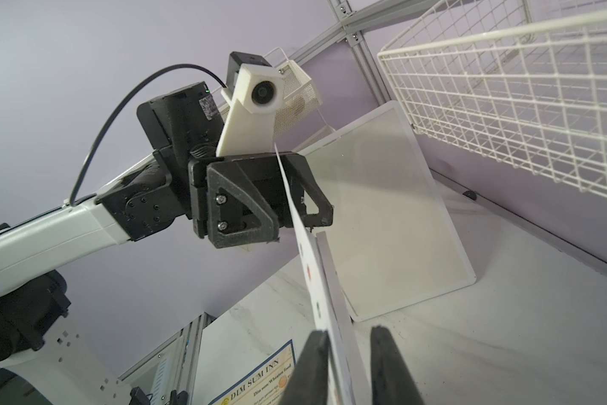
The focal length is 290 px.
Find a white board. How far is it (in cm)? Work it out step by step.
Pixel: (400, 258)
Opposite edges: (353, 122), (415, 302)
Span in the image = sqrt((415 - 353)^2 + (302 - 122)^2) = 190 px
True span ≈ 30.7 cm
Distance = focal length * true span / span in the image = 290 * 30.7 / 190 = 46.9 cm
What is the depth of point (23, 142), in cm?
57.3
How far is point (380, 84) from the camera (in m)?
0.738
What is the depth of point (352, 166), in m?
0.444
